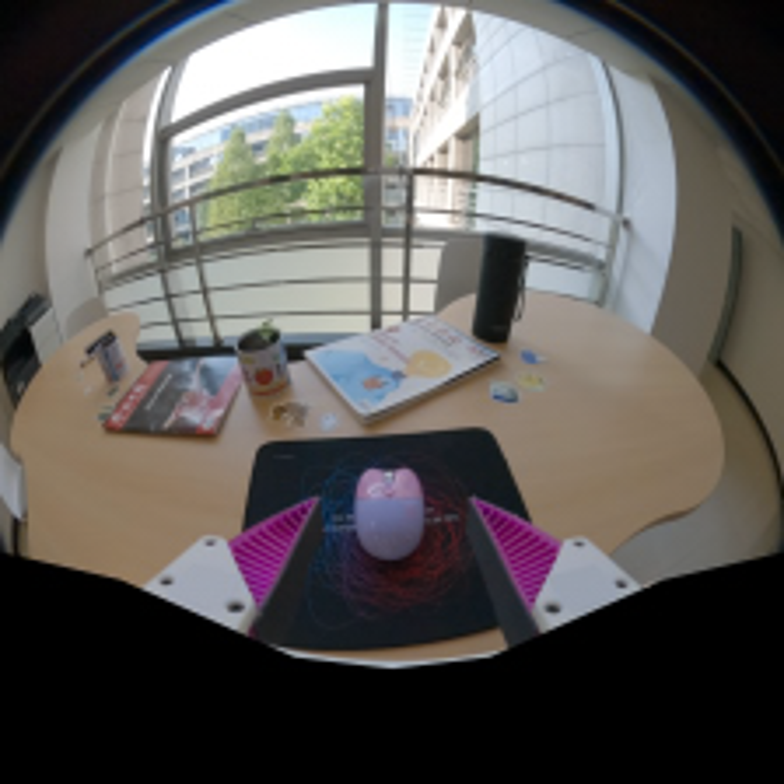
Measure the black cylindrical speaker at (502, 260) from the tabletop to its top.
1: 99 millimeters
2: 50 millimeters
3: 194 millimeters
3
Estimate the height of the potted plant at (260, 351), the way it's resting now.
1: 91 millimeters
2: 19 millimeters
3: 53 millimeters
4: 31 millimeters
1
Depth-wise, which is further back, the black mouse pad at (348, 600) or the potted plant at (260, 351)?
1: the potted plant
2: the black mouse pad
1
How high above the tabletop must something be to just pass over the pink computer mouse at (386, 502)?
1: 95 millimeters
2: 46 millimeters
2
